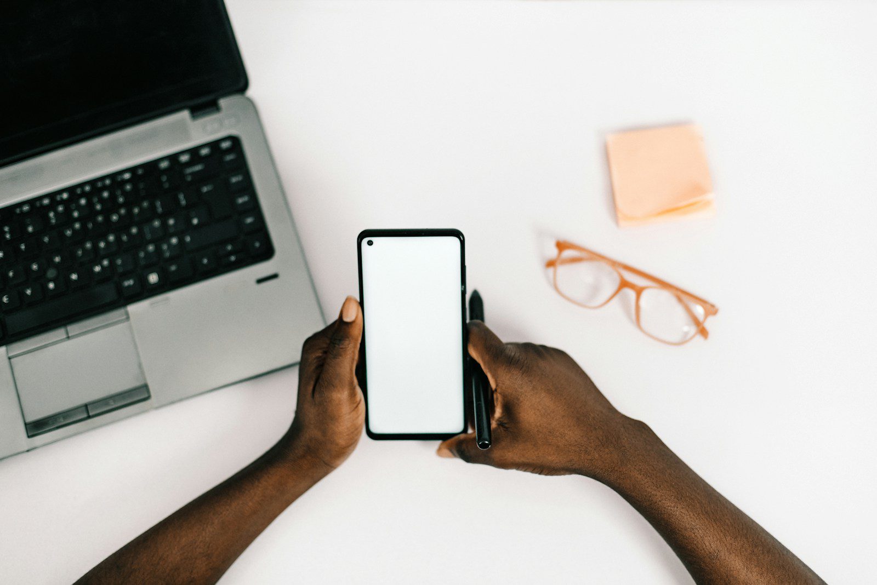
How long is the eyeglasses at (651, 299) physically?
A. 40.7 cm
B. 14.9 cm
C. 24.6 cm
D. 67.4 cm
Answer:
B.
How long is the smartphone at (413, 333) physically?
A. 22.3 cm
B. 15.6 cm
Answer:
B.
How long would a straight line from the black stylus pen at (480, 381) to the smartphone at (413, 333) be?
A. 6.4 cm
B. 50.8 cm
C. 25.5 cm
D. 12.8 cm
Answer:
A.
